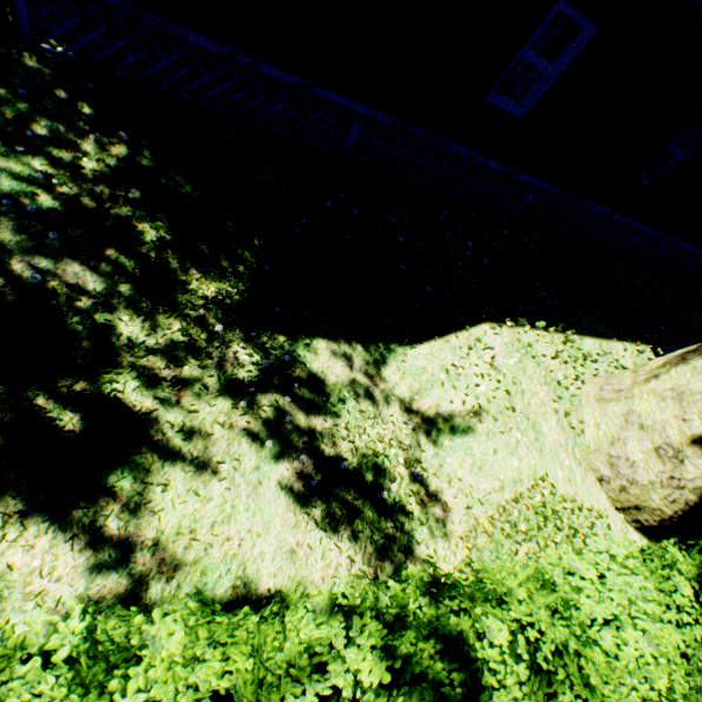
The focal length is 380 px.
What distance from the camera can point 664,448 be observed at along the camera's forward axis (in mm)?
5371

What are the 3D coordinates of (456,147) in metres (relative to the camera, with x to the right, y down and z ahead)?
(2.12, -4.12, 7.80)

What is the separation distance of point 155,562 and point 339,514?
1787mm

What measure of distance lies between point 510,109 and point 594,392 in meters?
5.52

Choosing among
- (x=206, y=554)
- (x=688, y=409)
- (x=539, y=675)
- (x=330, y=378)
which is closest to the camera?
(x=539, y=675)

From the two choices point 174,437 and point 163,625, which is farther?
point 174,437

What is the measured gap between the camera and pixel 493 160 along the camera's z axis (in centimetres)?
839

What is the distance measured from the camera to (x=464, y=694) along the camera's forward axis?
2274mm

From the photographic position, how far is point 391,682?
2200 millimetres

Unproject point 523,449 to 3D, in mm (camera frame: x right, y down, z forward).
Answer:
(2416, 1385, 5373)

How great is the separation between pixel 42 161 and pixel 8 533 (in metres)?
4.19

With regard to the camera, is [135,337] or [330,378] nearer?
[135,337]

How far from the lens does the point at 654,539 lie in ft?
19.0

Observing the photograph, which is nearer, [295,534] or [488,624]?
[488,624]

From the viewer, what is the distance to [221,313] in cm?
467

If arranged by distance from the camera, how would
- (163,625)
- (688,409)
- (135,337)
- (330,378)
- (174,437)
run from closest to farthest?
(163,625)
(174,437)
(135,337)
(330,378)
(688,409)

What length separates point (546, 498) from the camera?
505cm

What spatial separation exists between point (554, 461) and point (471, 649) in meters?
3.83

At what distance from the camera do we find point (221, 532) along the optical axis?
3.55 m

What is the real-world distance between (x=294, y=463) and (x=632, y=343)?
27.6ft

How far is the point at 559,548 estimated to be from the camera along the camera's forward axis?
189 inches

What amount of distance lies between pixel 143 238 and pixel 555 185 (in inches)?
367

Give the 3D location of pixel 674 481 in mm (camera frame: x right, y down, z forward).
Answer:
(4347, 1762, 5222)
